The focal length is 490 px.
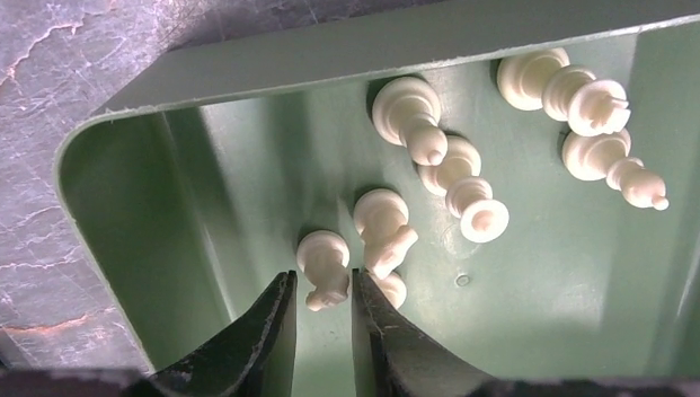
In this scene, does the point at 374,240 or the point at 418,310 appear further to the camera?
the point at 418,310

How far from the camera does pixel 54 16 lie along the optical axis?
12.7 centimetres

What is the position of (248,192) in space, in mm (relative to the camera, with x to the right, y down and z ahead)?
(-33, -2, 156)

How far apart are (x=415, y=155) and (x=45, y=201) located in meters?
0.118

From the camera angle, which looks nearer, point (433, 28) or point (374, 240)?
point (433, 28)

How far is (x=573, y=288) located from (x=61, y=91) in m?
0.187

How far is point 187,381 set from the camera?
2.66 inches

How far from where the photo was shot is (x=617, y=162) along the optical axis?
14.2 cm

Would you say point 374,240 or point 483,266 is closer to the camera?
point 374,240

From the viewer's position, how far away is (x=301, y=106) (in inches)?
5.67

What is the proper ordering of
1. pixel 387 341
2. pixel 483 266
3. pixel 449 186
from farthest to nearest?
pixel 483 266 → pixel 449 186 → pixel 387 341

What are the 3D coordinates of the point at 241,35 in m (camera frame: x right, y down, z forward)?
(-0.030, -0.045, 0.134)

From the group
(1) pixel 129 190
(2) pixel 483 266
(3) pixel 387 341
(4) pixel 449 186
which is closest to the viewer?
(3) pixel 387 341

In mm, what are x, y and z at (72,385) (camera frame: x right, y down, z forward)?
(-19, 13, 32)

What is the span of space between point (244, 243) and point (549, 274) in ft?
0.372

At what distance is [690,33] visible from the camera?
5.71 inches

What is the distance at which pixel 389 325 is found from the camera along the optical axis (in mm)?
98

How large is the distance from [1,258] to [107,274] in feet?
0.310

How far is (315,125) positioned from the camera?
0.147 metres

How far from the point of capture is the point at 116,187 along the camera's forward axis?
106 millimetres

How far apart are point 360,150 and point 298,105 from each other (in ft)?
0.078

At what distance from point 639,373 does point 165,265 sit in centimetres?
20.8

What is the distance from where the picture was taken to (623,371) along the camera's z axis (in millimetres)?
216
